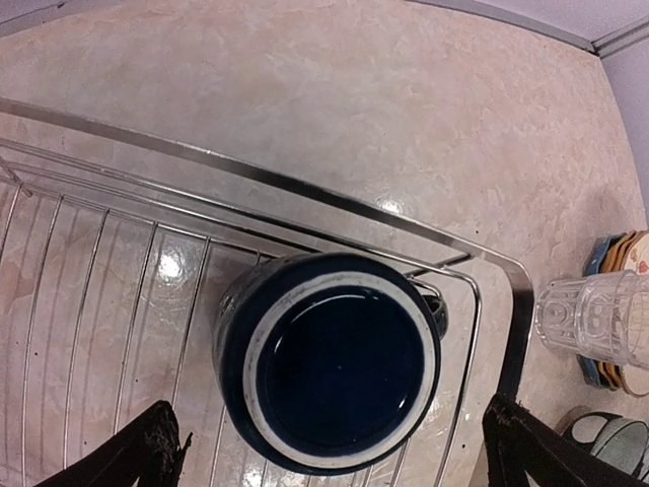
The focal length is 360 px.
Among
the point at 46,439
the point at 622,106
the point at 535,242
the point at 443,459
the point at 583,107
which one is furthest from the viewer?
the point at 622,106

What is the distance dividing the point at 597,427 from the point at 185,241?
410 millimetres

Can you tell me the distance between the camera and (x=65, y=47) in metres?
0.182

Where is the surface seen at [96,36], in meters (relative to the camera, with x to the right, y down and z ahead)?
(-0.164, -0.150, 0.190)

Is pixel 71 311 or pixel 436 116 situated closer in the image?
pixel 71 311

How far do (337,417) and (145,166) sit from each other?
180mm

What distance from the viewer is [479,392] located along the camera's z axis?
10.59 inches

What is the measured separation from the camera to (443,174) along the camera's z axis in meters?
0.272

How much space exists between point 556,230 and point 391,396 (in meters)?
0.300

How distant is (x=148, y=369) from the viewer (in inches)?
7.49

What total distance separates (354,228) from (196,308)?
0.115 meters

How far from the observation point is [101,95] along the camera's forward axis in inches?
7.54

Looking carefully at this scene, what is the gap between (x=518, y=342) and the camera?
0.478 ft

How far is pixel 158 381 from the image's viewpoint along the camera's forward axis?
0.191 metres

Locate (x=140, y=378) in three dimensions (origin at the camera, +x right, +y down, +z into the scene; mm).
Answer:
(-113, 82, 188)

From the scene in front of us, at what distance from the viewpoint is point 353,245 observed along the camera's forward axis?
0.241 m

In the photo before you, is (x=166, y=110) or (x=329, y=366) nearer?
(x=329, y=366)

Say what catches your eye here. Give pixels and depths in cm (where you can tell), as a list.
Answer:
- clear glass tumbler (593, 320)
- navy mug (329, 361): 11.6 cm
